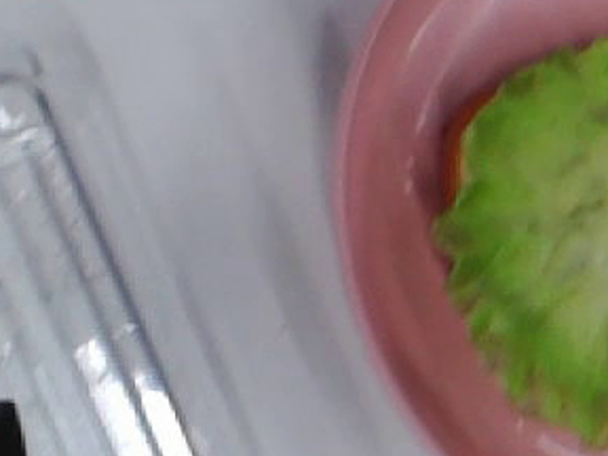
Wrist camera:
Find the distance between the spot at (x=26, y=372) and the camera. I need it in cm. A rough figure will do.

Somewhere near 29 cm.

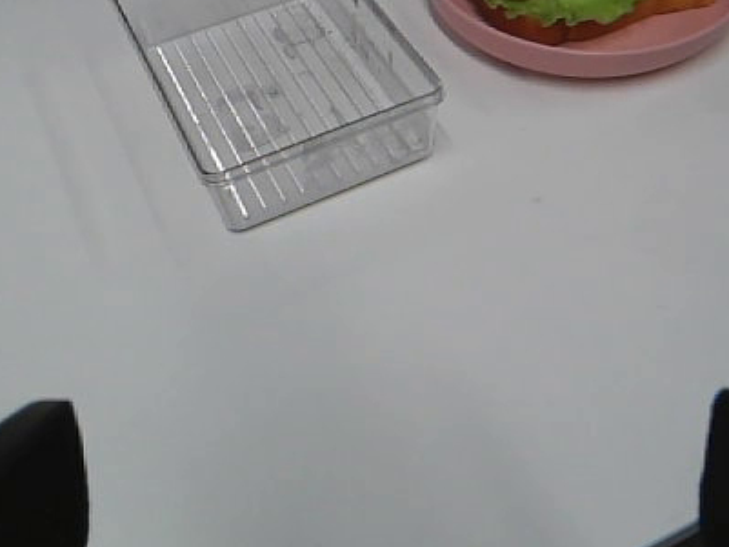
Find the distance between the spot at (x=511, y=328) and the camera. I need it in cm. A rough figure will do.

Somewhere near 42 cm.

